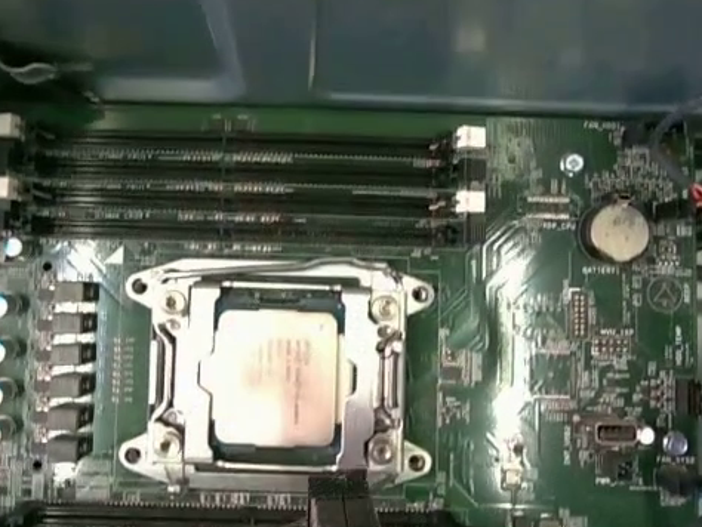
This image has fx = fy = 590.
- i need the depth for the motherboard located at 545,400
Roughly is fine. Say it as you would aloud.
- Twenty centimetres
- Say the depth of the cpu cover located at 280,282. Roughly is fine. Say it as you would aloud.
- Nineteen centimetres
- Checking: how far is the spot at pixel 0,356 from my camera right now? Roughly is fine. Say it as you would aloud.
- Eighteen centimetres
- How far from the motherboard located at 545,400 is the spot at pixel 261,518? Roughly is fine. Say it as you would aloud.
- Ten centimetres
